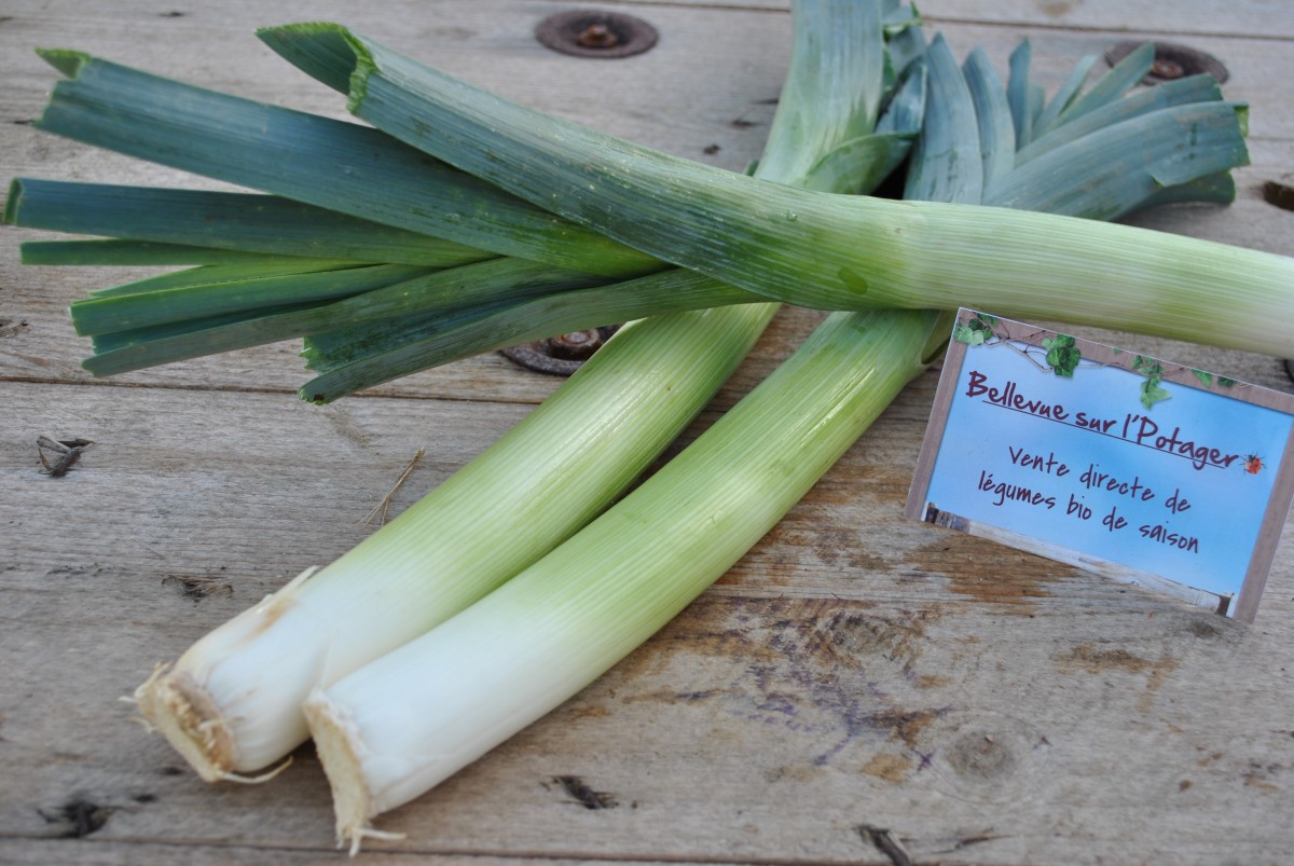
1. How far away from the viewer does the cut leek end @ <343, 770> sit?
Roughly 38.3 cm
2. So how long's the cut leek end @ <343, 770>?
Roughly 3.9 cm
